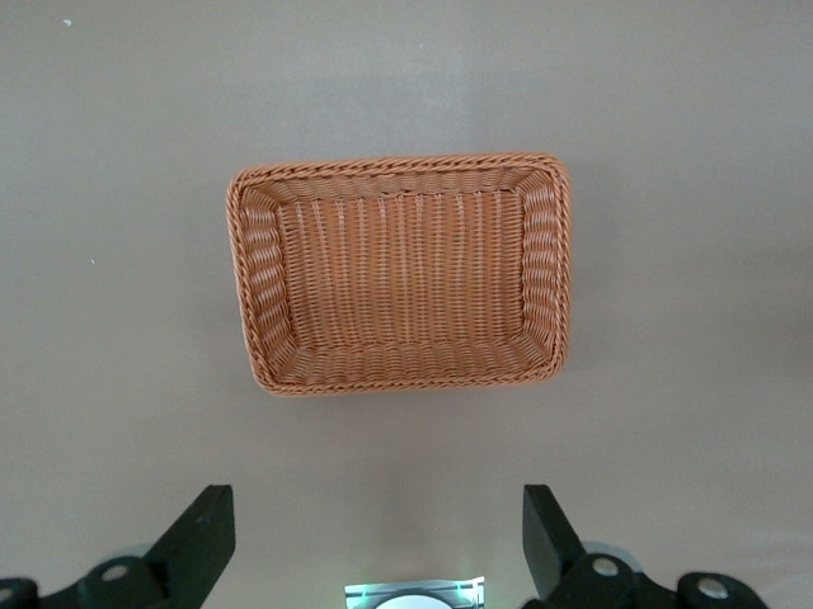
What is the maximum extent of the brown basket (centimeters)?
Roughly 34.0 cm.
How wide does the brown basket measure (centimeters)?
Roughly 24.1 cm.
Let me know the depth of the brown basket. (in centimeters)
Roughly 56.4 cm.
